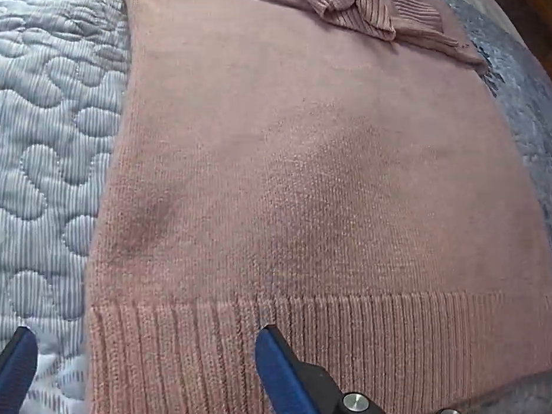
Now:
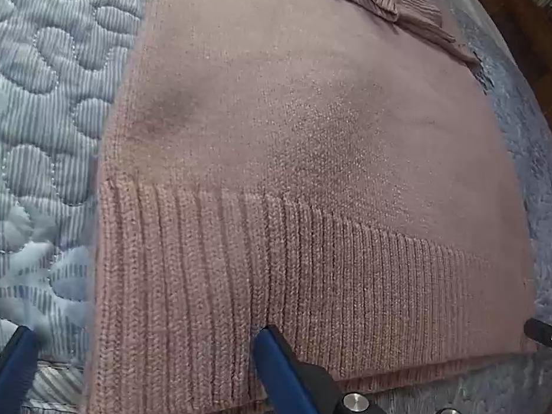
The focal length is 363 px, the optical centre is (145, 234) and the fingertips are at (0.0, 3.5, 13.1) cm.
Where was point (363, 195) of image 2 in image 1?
[353, 265]
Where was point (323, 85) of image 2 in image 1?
[306, 158]
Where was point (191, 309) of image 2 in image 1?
[169, 411]
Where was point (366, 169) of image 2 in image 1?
[357, 235]
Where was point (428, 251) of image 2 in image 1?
[428, 303]
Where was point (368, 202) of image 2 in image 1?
[358, 271]
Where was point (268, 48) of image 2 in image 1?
[248, 126]
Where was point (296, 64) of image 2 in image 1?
[277, 139]
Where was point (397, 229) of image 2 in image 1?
[392, 289]
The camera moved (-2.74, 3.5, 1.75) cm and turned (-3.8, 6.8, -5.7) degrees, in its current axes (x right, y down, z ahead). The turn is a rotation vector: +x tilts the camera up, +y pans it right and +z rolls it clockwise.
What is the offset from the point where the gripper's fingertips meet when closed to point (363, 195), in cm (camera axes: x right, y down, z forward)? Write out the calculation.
Match in image 1: (353, 265)
Lens distortion: too large to triangulate
Estimated depth ≈ 16.4 cm
Right of the camera ≈ 11.4 cm
Down from the camera ≈ -2.0 cm
From the fingertips = (right, down, depth) - fingertips = (11.4, -2.0, 16.4) - (0.0, 3.5, 13.1) = (11.4, -5.5, 3.3) cm
Would closing now pinch that exact spot? no
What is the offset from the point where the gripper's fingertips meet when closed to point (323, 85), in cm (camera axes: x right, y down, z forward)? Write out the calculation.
Match in image 1: (306, 158)
Lens distortion: too large to triangulate
Estimated depth ≈ 17.8 cm
Right of the camera ≈ 10.2 cm
Down from the camera ≈ -8.5 cm
From the fingertips = (right, down, depth) - fingertips = (10.2, -8.5, 17.8) - (0.0, 3.5, 13.1) = (10.2, -12.0, 4.7) cm
Would closing now pinch that exact spot? no
